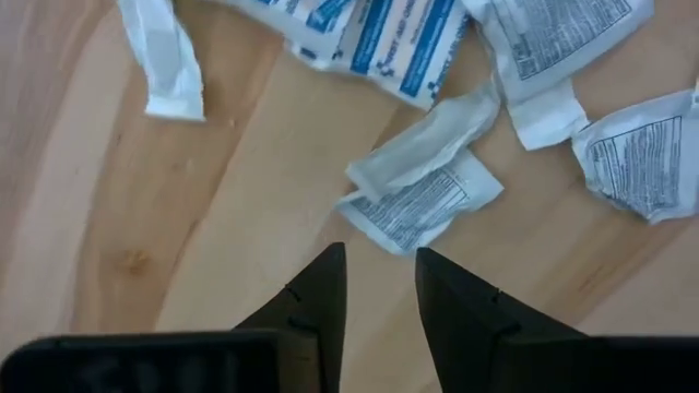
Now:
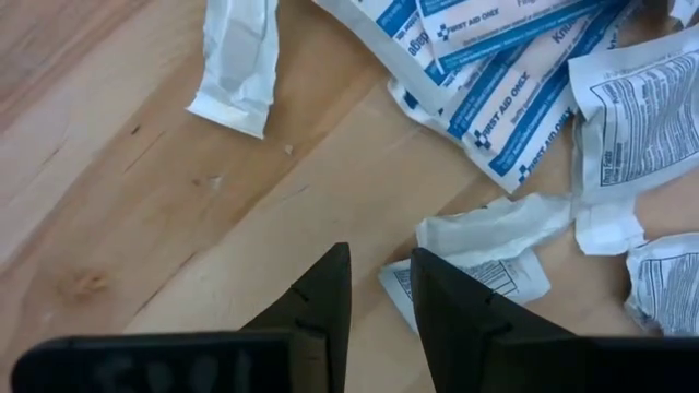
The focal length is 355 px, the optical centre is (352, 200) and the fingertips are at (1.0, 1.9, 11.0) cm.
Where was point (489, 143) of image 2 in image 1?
[392, 70]
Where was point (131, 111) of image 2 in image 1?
[111, 123]
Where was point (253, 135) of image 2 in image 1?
[198, 120]
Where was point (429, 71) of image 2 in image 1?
[310, 23]
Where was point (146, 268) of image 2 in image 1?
[166, 240]
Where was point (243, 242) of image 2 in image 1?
[225, 207]
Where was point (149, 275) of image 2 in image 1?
[170, 245]
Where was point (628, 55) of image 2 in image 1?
out of view
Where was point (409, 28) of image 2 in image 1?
out of view
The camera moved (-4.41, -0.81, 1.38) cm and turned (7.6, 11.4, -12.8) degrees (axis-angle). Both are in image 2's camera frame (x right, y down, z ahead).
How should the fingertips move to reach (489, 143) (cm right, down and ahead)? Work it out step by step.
Match in image 1: (392, 70)
Lens distortion: small
Corrected for the turn = (392, 70) rotated by (-7.6, -11.4, 12.8) degrees = (343, 126)
Disparity in x = 343 - 489 = -146 px
Pixels from centre = 343 - 352 = -9 px
Depth = (focal length * move right - pixels from centre * move ahead) / disparity = (355 * (-4.41) - (-9) * 1.38) / (-146) = (-1565.55 - (-12.42)) / (-146) = -1553.13 / (-146) = 10.6 cm
Right of the camera = (x - centre x) * depth / focal length = (489 - 352) * 10.6 / 355 = 4.1 cm
Down from the camera = (y - centre y) * depth / focal length = (143 - 200) * 10.6 / 355 = -1.7 cm
From the fingertips = (right, down, depth) - fingertips = (4.1, -1.7, 10.6) - (1.0, 1.9, 11.0) = (3.1, -3.6, -0.4) cm
Between the fingers? no
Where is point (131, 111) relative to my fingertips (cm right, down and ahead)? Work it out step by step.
Match in image 1: (111, 123)
Lens distortion: small
Corrected for the turn = (111, 123) rotated by (-7.6, -11.4, 12.8) degrees = (24, 96)
Disparity in x = 24 - 131 = -107 px
Pixels from centre = 24 - 352 = -328 px
Depth = (focal length * move right - pixels from centre * move ahead) / disparity = (355 * (-4.41) - (-328) * 1.38) / (-107) = (-1565.55 - (-452.64)) / (-107) = -1112.91 / (-107) = 10.4 cm
Right of the camera = (x - centre x) * depth / focal length = (131 - 352) * 10.4 / 355 = -6.5 cm
Down from the camera = (y - centre y) * depth / focal length = (111 - 200) * 10.4 / 355 = -2.6 cm
From the fingertips = (right, down, depth) - fingertips = (-6.5, -2.6, 10.4) - (1.0, 1.9, 11.0) = (-7.5, -4.5, -0.6) cm
Between the fingers? no
